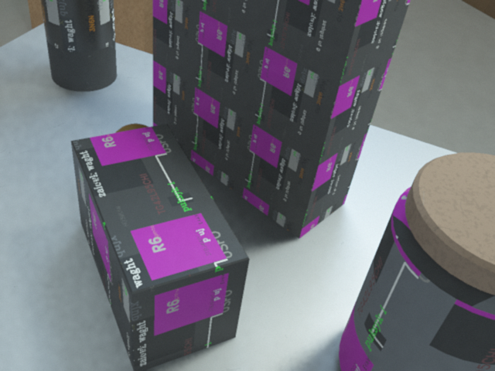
The z-distance from the camera to the spot at (40, 256) is 0.350 m.
Of the box located at (158, 245) and the spot at (126, 22), the one in front from the camera's view is the box located at (158, 245).
Seen from the camera, the spot at (69, 303) lies at a depth of 0.327 m.
